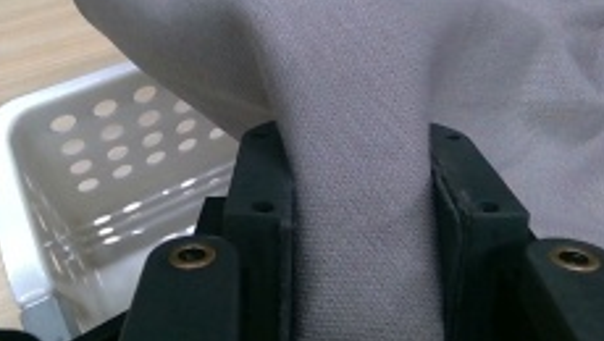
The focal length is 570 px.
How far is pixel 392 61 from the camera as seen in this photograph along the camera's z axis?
93 mm

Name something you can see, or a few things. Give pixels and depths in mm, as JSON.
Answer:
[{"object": "fabric", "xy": [481, 24], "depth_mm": 145}]

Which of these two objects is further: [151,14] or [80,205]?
[80,205]

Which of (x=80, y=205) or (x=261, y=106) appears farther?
(x=80, y=205)

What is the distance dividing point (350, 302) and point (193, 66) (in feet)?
0.176

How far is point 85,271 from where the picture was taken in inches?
9.35

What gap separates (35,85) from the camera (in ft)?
0.920

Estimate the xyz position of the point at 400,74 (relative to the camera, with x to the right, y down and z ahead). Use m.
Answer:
(0.016, -0.016, 0.092)

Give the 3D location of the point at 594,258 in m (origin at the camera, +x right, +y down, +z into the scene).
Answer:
(0.036, 0.011, 0.070)

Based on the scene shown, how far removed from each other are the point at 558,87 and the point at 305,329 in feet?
0.348

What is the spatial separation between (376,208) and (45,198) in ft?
0.541

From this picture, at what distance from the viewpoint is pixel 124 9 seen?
0.109 m

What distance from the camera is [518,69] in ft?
0.488

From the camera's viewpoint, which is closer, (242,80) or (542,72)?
(242,80)

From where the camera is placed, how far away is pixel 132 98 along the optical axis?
206mm

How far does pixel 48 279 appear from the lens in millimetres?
161

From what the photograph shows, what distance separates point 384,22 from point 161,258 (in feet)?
0.176

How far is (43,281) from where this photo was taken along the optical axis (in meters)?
0.160
